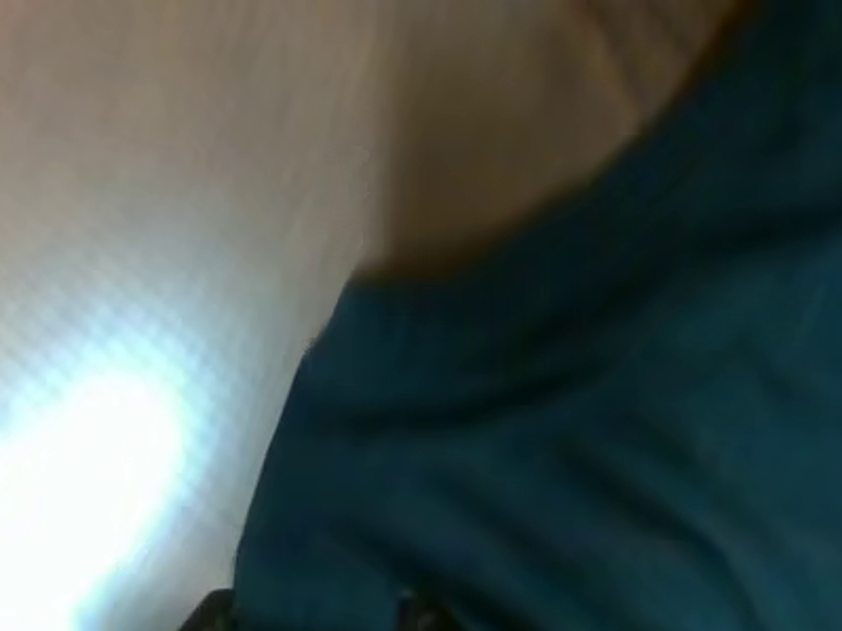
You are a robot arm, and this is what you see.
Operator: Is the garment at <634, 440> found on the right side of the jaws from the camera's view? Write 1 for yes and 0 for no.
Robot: 1
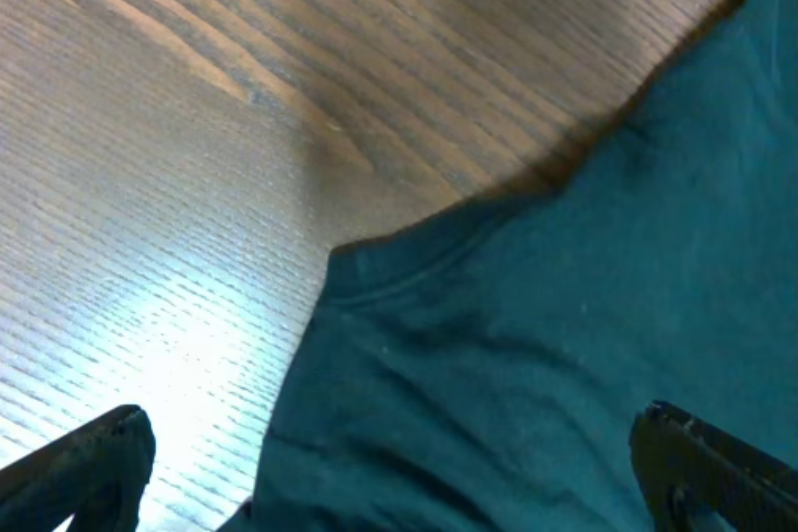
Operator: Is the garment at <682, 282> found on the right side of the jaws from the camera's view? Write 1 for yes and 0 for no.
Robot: 1
